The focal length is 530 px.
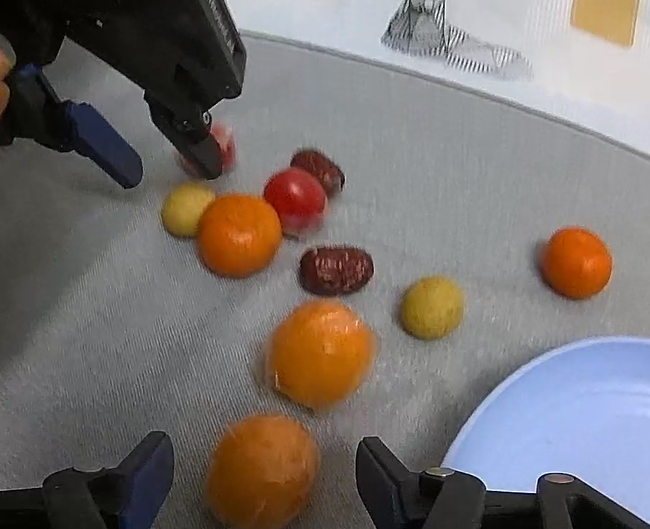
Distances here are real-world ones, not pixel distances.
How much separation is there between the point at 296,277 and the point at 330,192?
5.6 cm

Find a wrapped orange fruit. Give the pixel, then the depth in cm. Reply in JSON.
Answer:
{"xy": [321, 353], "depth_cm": 18.8}

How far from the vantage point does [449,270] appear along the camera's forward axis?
257 millimetres

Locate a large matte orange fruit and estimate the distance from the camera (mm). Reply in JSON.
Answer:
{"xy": [263, 471], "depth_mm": 155}

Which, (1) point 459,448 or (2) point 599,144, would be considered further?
(2) point 599,144

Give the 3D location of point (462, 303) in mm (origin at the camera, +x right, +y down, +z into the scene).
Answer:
(59, 16, 227)

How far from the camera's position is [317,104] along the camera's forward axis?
0.349 metres

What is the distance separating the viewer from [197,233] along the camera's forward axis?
0.241 meters

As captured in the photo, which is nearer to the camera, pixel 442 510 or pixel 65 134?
pixel 442 510

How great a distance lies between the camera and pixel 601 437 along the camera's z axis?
0.193 meters

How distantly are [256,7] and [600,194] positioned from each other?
315 millimetres

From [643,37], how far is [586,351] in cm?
34.7

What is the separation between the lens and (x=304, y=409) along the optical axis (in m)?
0.201

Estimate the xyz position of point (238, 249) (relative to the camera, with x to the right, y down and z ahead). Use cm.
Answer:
(-3.7, -0.7, 22.9)

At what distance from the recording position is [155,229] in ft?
0.864

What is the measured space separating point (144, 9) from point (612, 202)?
287 millimetres

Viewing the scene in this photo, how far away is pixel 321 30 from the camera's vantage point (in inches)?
16.50

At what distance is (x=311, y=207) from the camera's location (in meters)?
0.251

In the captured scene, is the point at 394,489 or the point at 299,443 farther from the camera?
the point at 299,443
